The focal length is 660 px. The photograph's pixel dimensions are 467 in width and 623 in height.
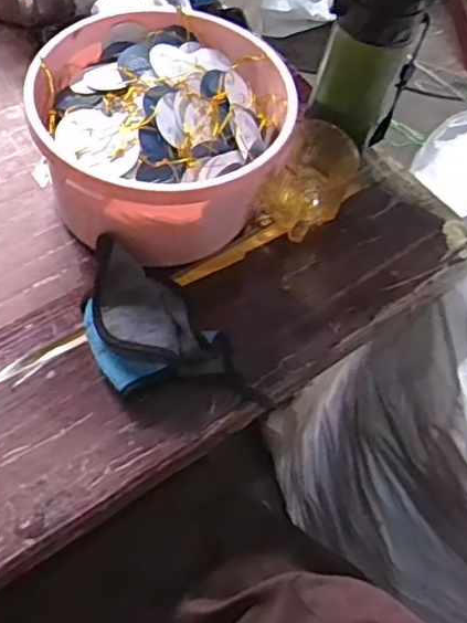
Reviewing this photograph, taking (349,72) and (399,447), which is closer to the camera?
(349,72)

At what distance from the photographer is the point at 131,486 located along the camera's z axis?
506mm

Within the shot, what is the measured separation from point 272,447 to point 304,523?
19.4 centimetres

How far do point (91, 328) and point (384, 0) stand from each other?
0.353 meters

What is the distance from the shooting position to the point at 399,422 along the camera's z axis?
0.776m

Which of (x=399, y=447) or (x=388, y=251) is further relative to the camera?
(x=399, y=447)

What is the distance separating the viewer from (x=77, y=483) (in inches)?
19.51

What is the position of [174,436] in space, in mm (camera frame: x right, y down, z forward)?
(-47, 98, 529)

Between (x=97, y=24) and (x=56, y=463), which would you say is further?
(x=97, y=24)

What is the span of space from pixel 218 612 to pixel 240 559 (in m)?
0.046

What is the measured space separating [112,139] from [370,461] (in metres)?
0.537

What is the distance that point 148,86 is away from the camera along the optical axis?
0.535m

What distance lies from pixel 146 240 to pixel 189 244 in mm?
40

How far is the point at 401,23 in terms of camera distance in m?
0.518

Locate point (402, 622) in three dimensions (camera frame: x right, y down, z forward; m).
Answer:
(0.132, 0.244, 0.563)

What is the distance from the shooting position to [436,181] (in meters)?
1.183

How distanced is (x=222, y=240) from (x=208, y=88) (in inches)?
5.28

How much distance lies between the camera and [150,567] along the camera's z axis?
22.52 inches

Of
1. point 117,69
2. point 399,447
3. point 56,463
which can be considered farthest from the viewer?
point 399,447

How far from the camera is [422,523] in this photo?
80.9 cm

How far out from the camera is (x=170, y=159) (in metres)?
0.514

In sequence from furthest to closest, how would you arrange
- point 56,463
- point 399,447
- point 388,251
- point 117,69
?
1. point 399,447
2. point 388,251
3. point 117,69
4. point 56,463

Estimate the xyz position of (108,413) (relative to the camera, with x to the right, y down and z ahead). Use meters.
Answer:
(-0.099, 0.080, 0.523)
